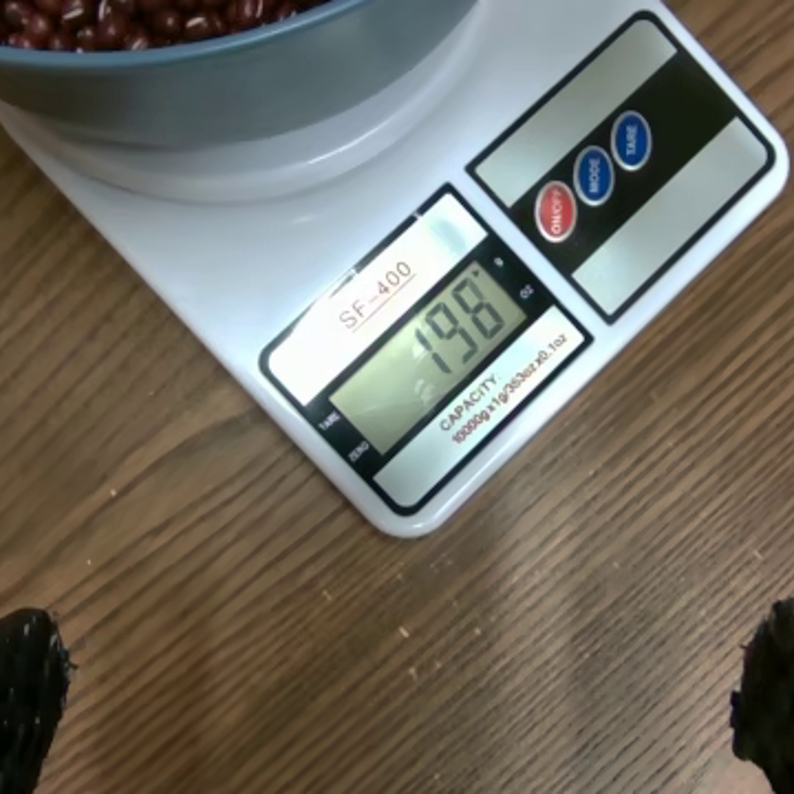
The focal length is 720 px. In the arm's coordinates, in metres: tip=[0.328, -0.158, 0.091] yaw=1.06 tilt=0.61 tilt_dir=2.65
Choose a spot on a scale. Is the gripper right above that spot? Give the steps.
Scale: at (415, 256)
Going straight down, the gripper lands at: (414, 581)
Gap right in the picture ~ -0.001 m
Gap up in the picture ~ 0.082 m
Picture right, in the arm's axes = (cos(yaw), sin(yaw)) = (cos(1.06), sin(1.06)) = (0.489, 0.872)
Picture up, in the arm's axes = (-sin(yaw), cos(yaw)) = (-0.872, 0.489)
Move = gap right * picture right + gap up * picture up = -0.001 * (0.489, 0.872) + 0.082 * (-0.872, 0.489) = (-0.072, 0.039) m
Goal = tip + move = (0.328, -0.158) + (-0.072, 0.039) = (0.256, -0.119) m
Length of the move = sqrt((-0.072)**2 + 0.039**2) = 0.082 m
Lined up (within 0.02 m)? 0.082 >= 0.02, so no
